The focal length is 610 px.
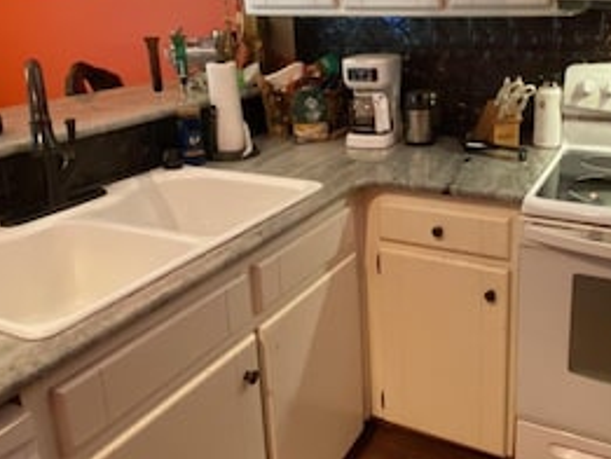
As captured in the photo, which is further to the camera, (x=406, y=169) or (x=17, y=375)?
(x=406, y=169)

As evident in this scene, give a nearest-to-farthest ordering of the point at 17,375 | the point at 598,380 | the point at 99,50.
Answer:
the point at 17,375
the point at 598,380
the point at 99,50

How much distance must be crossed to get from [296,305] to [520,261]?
59cm

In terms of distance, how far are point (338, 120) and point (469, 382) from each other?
1.02 m

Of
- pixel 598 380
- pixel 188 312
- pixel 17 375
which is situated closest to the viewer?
pixel 17 375

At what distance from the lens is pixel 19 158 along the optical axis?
1.58 meters

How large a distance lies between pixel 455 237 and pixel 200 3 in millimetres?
1888

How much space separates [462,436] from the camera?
1891 millimetres

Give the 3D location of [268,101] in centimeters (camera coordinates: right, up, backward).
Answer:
(-12, 48, -224)

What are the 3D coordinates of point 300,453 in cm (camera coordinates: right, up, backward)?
(1, -58, -170)

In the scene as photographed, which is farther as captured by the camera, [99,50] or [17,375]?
[99,50]

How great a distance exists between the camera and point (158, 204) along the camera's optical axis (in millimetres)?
1858

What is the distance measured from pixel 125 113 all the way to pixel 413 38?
3.28 feet

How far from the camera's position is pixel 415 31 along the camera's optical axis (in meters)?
2.09

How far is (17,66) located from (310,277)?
299 cm

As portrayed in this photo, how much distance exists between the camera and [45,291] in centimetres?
156

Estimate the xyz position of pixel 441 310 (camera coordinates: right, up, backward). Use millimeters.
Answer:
(413, -229, -1771)

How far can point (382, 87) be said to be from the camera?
1962mm

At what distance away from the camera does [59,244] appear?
1.57 metres

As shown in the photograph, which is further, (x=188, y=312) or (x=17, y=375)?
(x=188, y=312)

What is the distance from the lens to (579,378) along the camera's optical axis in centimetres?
154

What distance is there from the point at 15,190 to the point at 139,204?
0.31m

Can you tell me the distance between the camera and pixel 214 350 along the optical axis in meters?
1.34
